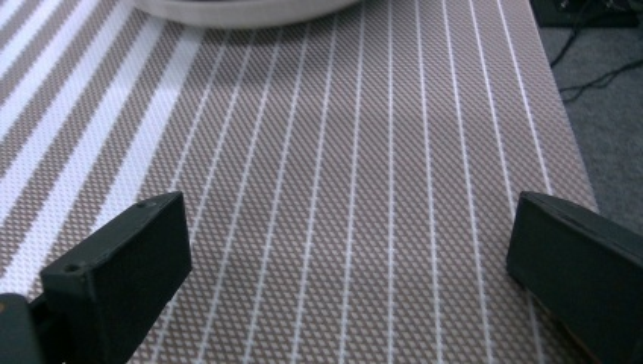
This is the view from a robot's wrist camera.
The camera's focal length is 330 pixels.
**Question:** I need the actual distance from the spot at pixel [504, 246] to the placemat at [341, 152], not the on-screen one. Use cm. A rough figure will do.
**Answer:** They're about 6cm apart.

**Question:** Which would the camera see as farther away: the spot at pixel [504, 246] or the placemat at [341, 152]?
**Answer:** The placemat at [341, 152] is more distant.

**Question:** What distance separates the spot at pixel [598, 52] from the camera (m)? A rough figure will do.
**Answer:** Its depth is about 1.05m.

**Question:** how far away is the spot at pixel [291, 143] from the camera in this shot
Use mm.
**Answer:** Roughly 124mm from the viewpoint.

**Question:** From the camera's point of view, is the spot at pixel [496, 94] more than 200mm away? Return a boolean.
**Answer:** False

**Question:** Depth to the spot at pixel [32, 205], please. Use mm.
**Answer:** Depth: 118mm.

